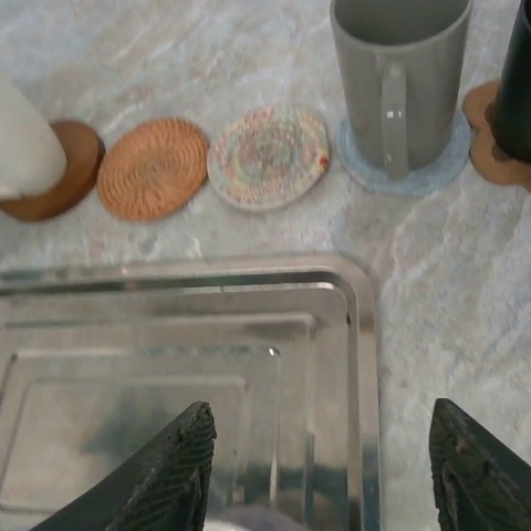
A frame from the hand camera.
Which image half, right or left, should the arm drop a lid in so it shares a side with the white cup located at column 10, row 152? left
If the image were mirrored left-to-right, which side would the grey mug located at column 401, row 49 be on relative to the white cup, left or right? left
